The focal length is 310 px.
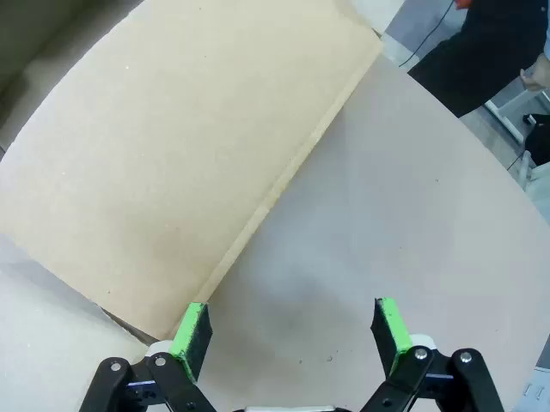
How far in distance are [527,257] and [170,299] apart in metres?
0.406

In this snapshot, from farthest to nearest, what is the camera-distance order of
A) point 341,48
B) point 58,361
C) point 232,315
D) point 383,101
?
point 383,101 > point 232,315 > point 341,48 > point 58,361

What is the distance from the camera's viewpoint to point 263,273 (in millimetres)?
260

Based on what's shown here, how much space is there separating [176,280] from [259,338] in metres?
0.133

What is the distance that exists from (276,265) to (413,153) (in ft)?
0.602

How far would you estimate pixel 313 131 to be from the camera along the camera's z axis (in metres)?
0.175

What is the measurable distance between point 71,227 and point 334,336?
225mm

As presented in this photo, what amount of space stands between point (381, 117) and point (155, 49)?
24.3cm

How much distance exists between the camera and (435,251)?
284 mm

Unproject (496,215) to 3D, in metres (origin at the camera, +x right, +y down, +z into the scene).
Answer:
(0.262, 0.001, 0.303)

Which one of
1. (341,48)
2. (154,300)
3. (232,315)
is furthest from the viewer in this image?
(232,315)

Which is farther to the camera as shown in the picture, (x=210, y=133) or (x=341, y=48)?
(x=341, y=48)

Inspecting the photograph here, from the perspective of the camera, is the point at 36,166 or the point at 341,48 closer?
the point at 36,166

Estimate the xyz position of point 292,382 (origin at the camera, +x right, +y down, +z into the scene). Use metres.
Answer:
(0.015, 0.149, 0.246)

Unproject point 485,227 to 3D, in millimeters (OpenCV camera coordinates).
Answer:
(240, 15, 297)

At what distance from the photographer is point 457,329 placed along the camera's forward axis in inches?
10.75

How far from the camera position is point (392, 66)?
31.6 cm

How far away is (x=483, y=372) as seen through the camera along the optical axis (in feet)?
0.241

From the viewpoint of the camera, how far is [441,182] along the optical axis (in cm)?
29.8

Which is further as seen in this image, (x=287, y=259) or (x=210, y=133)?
(x=287, y=259)

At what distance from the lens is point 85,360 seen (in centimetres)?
11.3

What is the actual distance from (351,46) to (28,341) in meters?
0.249

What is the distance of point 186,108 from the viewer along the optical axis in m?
0.139
